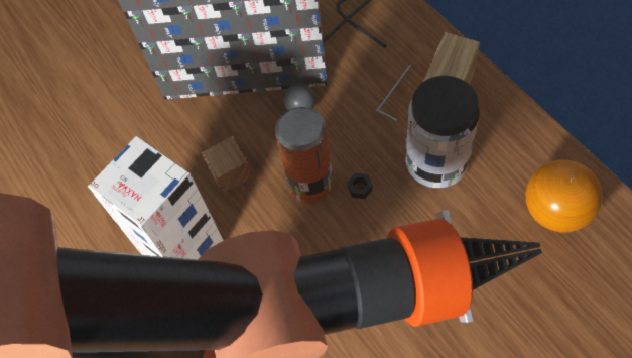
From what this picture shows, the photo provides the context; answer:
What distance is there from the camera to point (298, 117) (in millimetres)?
778

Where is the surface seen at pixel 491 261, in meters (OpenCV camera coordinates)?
(0.145, 0.069, 0.621)

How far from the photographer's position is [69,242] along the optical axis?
0.88 metres

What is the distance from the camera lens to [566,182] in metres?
0.79

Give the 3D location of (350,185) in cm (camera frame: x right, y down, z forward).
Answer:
(4.0, 0.7, 87.2)

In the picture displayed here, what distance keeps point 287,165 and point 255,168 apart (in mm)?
108

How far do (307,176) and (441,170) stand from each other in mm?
150

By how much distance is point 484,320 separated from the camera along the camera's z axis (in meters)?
0.80

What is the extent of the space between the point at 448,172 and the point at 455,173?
0.043 ft

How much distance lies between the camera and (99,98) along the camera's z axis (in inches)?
38.29

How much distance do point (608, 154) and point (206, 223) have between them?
1.39 metres

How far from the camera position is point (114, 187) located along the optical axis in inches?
27.64

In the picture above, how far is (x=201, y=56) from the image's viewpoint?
2.911ft

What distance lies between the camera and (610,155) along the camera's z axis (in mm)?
1884

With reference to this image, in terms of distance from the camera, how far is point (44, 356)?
1.347ft

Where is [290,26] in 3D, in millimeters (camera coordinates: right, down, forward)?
(-28, -172, 846)

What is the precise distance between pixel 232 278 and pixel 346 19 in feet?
1.80
